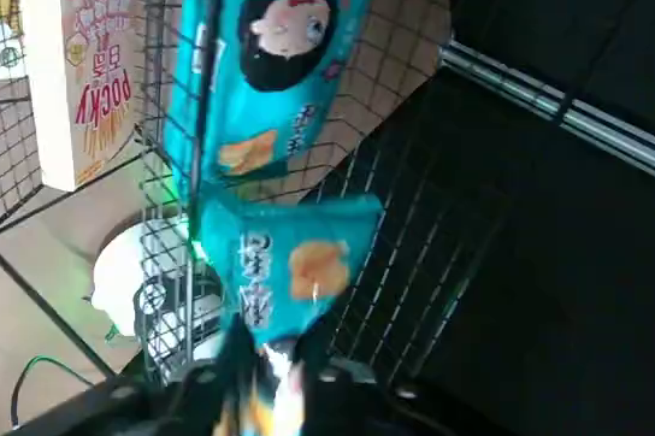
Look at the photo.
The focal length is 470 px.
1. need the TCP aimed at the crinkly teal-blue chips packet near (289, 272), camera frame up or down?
up
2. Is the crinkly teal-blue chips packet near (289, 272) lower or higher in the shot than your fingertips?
higher
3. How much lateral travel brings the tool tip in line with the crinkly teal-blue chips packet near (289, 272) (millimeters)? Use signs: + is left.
-3
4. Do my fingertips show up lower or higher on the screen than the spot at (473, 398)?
higher
